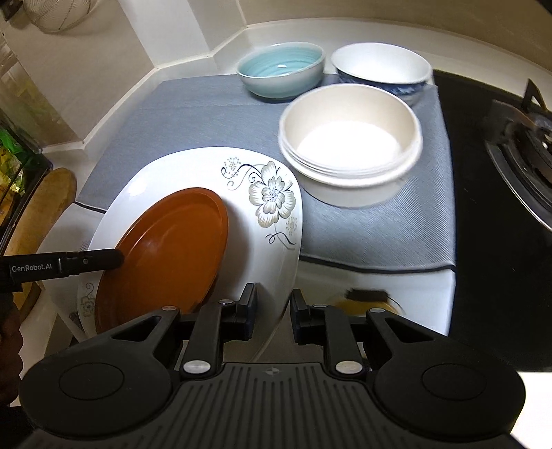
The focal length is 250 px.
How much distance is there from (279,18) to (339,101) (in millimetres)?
345

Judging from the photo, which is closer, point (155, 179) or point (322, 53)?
point (155, 179)

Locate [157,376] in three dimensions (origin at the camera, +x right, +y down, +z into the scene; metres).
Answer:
(-0.028, 0.035, 0.050)

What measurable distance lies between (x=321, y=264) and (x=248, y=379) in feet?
0.49

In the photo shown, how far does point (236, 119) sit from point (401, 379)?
1.092 feet

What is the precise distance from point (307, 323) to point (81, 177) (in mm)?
492

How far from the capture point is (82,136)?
1.105 feet

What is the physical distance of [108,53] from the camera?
0.32 meters

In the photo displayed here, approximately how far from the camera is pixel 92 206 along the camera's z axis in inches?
12.29

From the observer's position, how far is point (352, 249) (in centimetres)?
19.5

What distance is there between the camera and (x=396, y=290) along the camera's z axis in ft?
0.54

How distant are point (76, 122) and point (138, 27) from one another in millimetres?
223

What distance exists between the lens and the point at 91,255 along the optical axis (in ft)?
0.56

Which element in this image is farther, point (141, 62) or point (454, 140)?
point (141, 62)

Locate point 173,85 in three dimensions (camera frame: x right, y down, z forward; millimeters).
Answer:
(-190, -279, 413)

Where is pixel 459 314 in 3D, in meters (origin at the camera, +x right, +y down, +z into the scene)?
(0.138, 0.062, 0.146)

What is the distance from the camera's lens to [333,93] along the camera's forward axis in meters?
0.23

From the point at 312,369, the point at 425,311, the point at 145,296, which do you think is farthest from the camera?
the point at 145,296

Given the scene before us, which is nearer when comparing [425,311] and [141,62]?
[425,311]

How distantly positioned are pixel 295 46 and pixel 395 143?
8.83 inches

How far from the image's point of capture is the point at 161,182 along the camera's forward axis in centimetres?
21.0

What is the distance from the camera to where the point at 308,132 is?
247mm

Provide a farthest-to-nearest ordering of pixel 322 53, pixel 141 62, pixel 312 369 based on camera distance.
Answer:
pixel 141 62, pixel 322 53, pixel 312 369
